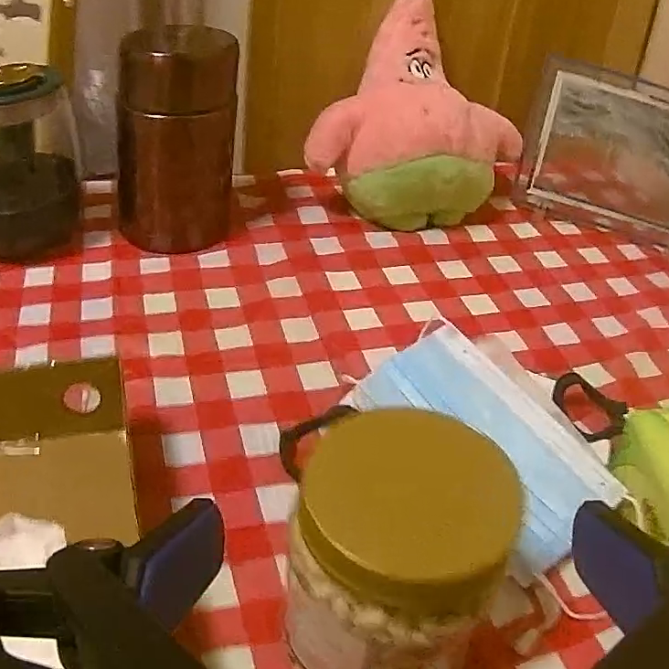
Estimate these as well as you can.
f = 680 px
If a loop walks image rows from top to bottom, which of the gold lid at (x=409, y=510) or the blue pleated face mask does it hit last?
the gold lid
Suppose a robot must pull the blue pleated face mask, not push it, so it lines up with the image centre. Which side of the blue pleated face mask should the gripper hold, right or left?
left
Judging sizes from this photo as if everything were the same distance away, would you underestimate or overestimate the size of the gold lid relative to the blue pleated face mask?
overestimate
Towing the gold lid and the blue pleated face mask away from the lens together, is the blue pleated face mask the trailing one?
no
